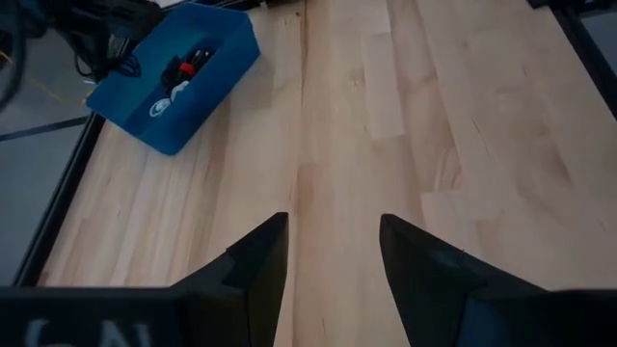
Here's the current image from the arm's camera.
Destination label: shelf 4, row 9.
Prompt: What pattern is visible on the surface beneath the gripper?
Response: The surface shows a pattern of light wooden strips joined side by side with visible grain.

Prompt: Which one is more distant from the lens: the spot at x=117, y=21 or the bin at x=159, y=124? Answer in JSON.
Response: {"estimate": "bin at x=159, y=124"}

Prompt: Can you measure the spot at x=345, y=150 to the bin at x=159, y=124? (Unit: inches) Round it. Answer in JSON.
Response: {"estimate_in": 10}

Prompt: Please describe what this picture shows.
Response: The picture shows a largely empty tabletop seen from above a pair of dark gripper fingers, with a blue container holding a few small items near the upper left.

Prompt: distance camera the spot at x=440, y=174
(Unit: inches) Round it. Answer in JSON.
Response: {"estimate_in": 13}

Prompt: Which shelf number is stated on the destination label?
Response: The destination label states shelf 4.

